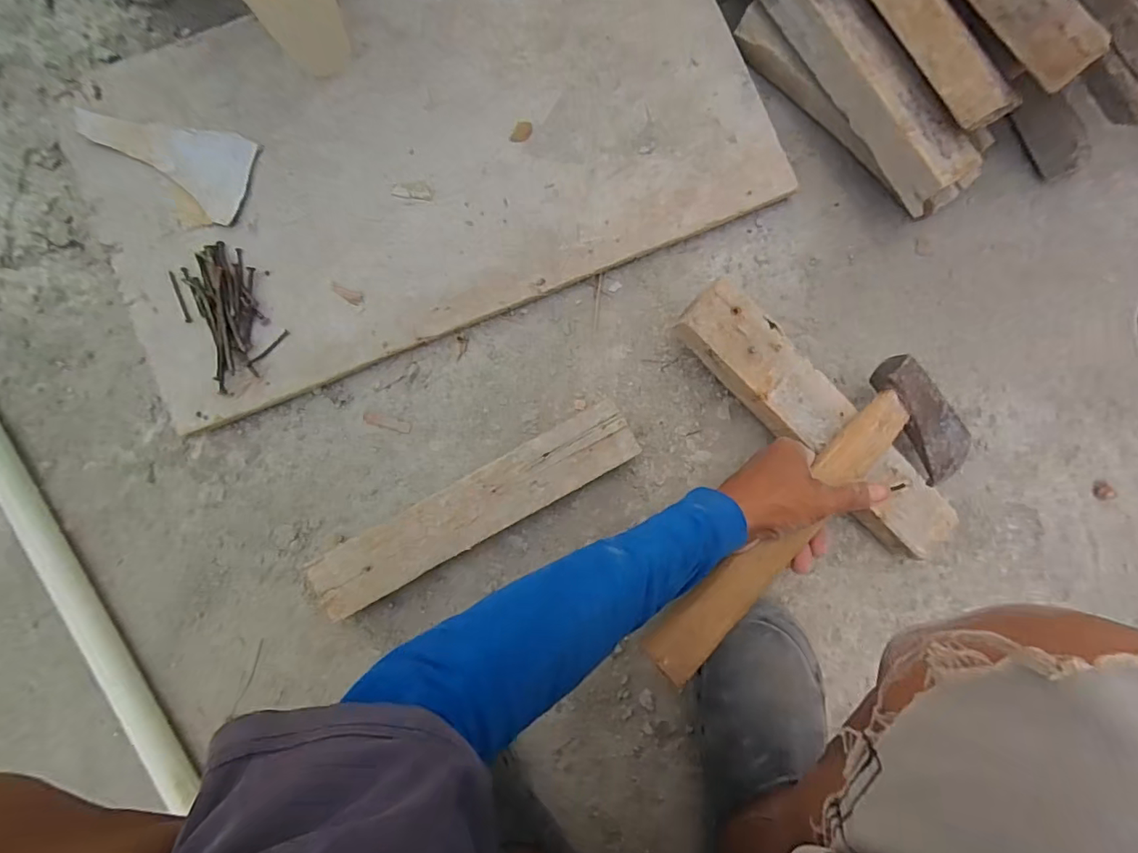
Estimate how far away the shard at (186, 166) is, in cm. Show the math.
Opposite edges: (74, 120), (252, 171)
Real span across the view ≈ 17.2 cm
Apparent span = √((252 − 74)² + (171 − 120)²) = 185 px
Focal length ≈ 530 px
Distance = focal length × real span / apparent span = 530 × 17.2 / 185 = 49.3 cm
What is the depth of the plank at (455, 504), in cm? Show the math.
Opposite edges: (314, 597), (626, 424)
Real span across the view ≈ 32.2 cm
Apparent span = √((626 − 314)² + (597 − 424)²) = 357 px
Distance = focal length × real span / apparent span = 530 × 32.2 / 357 = 47.8 cm
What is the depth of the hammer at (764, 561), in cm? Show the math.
Opposite edges: (942, 393), (663, 673)
Real span across the view ≈ 31.8 cm
Apparent span = √((942 − 663)² + (673 − 393)²) = 395 px
Distance = focal length × real span / apparent span = 530 × 31.8 / 395 = 42.7 cm
